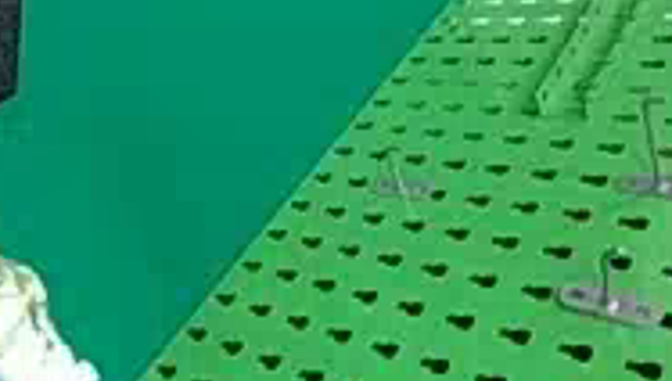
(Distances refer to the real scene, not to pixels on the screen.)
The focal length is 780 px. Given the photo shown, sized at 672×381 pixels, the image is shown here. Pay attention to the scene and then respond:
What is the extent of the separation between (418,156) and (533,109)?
139 mm

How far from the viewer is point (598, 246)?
73.1 cm

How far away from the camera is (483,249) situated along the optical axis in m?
0.77

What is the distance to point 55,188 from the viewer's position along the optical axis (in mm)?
678

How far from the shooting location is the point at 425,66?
1065 mm

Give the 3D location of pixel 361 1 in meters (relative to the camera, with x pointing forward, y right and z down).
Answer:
(1.009, 0.030, -0.246)

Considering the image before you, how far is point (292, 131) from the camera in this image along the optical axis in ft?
3.04

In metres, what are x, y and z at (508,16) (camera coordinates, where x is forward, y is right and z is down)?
(1.094, 0.232, -0.241)

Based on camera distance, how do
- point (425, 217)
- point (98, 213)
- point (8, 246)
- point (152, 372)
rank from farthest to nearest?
point (425, 217), point (152, 372), point (98, 213), point (8, 246)

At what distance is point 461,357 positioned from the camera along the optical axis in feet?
2.25

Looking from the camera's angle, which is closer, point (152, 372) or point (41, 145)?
point (41, 145)

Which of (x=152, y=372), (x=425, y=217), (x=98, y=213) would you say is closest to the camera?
(x=98, y=213)

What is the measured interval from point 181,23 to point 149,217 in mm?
201

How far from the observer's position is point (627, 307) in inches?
26.37

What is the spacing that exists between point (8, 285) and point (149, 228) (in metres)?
0.46

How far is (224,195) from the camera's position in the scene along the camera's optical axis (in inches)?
33.36

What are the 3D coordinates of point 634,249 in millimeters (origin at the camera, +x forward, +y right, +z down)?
(717, 252, 49)

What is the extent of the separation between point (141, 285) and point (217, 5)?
11.97 inches

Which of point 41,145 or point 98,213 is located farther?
point 98,213

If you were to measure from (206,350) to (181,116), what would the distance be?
0.24 metres

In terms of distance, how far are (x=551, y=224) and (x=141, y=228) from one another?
0.39 m

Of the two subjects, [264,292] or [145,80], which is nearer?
[145,80]

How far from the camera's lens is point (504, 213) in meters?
0.80
